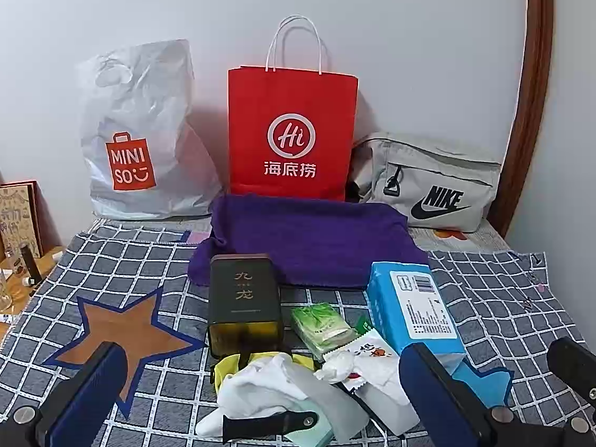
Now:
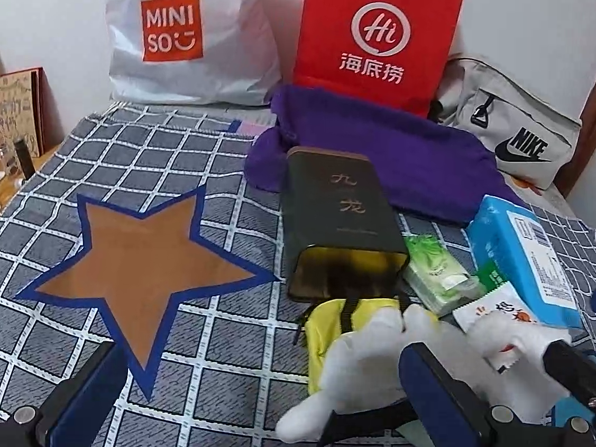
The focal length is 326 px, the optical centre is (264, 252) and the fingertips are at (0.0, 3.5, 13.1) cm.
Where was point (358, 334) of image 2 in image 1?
[238, 373]
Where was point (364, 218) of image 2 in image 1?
[252, 301]
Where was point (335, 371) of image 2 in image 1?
[223, 394]
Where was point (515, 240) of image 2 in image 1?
[392, 295]
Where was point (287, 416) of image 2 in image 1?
[200, 423]
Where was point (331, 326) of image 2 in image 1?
[230, 371]
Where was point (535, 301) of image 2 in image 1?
[402, 339]
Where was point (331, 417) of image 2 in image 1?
[224, 420]
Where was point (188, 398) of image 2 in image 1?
[149, 417]
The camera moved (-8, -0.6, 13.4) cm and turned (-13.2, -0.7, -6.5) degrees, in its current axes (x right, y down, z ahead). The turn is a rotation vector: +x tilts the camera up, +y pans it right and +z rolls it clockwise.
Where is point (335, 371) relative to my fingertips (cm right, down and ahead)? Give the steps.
In image 1: (223, 394)
Lens distortion: too large to triangulate
Depth ≈ 15.7 cm
Right of the camera ≈ 3.7 cm
Down from the camera ≈ 6.1 cm
From the fingertips = (right, down, depth) - fingertips = (3.7, 6.1, 15.7) - (0.0, 3.5, 13.1) = (3.7, 2.6, 2.6) cm
Between the fingers? no
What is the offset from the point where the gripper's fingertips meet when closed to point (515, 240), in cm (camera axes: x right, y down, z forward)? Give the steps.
In image 1: (392, 295)
Lens distortion: too large to triangulate
Depth ≈ 24.0 cm
Right of the camera ≈ 23.7 cm
Down from the camera ≈ -1.1 cm
From the fingertips = (right, down, depth) - fingertips = (23.7, -1.1, 24.0) - (0.0, 3.5, 13.1) = (23.7, -4.6, 10.9) cm
Between the fingers? no
